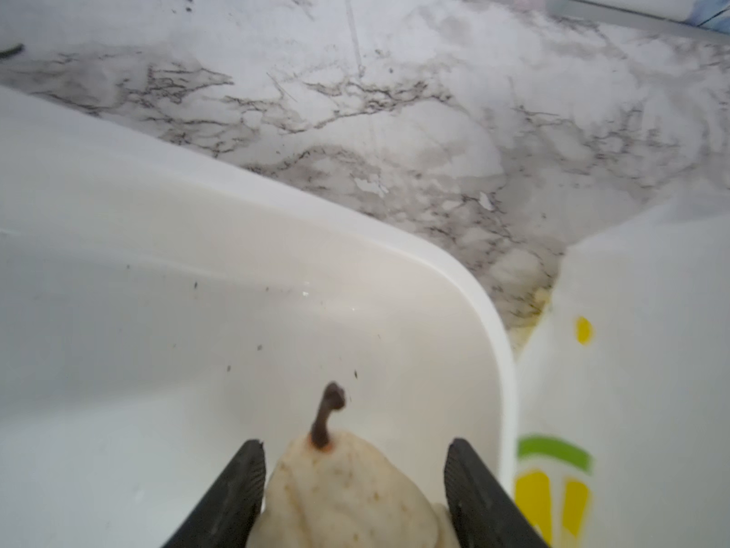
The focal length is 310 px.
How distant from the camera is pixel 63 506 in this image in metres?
0.11

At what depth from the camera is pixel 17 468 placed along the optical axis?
105mm

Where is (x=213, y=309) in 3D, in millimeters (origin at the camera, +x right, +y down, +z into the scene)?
(-69, 15, 136)

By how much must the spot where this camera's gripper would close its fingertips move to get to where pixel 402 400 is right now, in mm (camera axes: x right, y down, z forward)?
(27, 15, 80)

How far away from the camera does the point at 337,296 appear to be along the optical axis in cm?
16.6

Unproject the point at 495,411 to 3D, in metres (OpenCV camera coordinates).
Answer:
(0.048, 0.048, 0.116)

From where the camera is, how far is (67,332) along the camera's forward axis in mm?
115

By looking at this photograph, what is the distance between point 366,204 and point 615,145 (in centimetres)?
24.0

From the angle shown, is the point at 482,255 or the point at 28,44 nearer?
the point at 28,44

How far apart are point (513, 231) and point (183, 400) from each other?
8.64 inches

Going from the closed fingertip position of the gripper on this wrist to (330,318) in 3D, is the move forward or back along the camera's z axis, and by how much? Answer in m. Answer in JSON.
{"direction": "forward", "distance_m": 0.068}

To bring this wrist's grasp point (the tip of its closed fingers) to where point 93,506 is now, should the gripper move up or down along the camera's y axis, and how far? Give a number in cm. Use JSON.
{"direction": "down", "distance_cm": 3.4}

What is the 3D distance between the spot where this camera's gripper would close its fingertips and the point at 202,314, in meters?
0.09

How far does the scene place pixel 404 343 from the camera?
178 mm

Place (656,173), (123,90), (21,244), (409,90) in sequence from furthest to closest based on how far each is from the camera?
(656,173), (409,90), (123,90), (21,244)

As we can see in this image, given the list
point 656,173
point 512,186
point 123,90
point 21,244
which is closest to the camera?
point 21,244

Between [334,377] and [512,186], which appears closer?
[334,377]

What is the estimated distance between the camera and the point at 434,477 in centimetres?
16.9

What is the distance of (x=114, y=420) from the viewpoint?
0.12 meters

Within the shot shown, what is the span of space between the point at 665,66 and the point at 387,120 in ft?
1.06

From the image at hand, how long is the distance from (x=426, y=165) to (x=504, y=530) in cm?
17.8

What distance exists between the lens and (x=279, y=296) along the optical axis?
5.89 inches

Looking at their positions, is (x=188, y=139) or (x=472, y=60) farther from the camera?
(x=472, y=60)

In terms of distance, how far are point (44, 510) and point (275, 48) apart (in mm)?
224

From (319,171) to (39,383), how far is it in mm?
150

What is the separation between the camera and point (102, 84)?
0.14 metres

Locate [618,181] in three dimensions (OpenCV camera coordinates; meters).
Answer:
(0.211, -0.072, 0.271)
